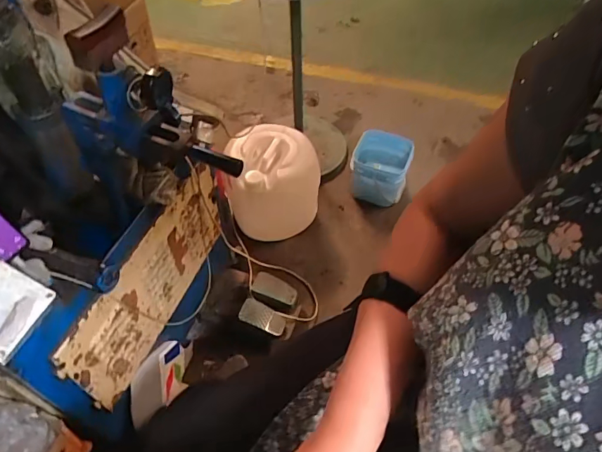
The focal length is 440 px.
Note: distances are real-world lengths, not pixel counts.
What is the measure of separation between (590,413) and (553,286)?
2.33 inches

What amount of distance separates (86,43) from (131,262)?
1.612 ft

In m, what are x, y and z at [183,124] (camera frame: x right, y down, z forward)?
(-0.253, -0.219, 0.940)

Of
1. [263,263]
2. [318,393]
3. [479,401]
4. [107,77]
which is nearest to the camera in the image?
[479,401]

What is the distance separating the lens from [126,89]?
591 mm

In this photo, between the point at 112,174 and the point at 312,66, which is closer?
the point at 112,174

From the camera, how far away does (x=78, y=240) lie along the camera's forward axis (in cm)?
87.7

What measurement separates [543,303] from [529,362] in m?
0.031

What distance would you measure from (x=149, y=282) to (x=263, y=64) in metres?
1.872

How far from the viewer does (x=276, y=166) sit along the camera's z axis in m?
1.408

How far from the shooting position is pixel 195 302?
47.91 inches

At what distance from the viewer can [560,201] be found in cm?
22.4

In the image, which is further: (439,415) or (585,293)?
(439,415)

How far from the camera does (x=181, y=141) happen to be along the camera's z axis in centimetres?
64.0

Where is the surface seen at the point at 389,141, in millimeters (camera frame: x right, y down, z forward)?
(346, -327, 1696)

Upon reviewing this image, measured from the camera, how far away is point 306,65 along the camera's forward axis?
2.355 metres

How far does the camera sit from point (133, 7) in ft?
3.571

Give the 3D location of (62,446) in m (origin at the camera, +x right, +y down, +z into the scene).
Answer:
(-0.468, 0.432, 0.854)

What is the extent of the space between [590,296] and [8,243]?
0.858 meters

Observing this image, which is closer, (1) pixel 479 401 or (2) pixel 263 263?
(1) pixel 479 401

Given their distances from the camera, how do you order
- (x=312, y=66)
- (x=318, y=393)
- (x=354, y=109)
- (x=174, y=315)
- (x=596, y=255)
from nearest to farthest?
(x=596, y=255), (x=318, y=393), (x=174, y=315), (x=354, y=109), (x=312, y=66)

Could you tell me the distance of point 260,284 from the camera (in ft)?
4.491

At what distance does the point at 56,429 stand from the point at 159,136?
62.9 cm
